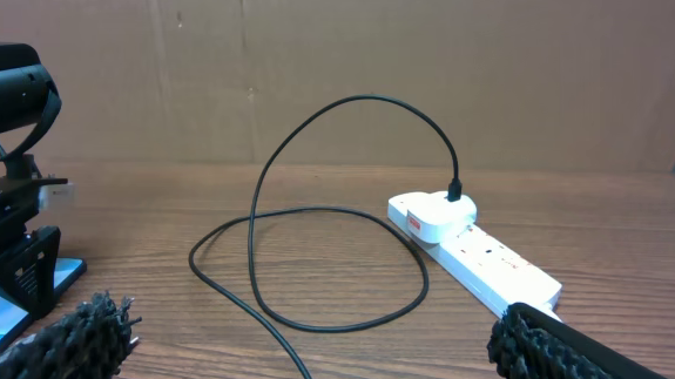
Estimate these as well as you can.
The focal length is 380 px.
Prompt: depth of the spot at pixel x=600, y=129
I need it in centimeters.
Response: roughly 58.9 cm

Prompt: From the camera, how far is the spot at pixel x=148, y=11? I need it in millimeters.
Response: roughly 550 mm

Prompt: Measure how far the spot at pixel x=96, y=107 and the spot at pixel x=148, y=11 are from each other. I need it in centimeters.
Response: roughly 19.2 cm

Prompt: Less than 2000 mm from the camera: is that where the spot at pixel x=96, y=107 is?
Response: yes

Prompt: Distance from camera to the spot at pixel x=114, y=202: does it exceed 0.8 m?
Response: no

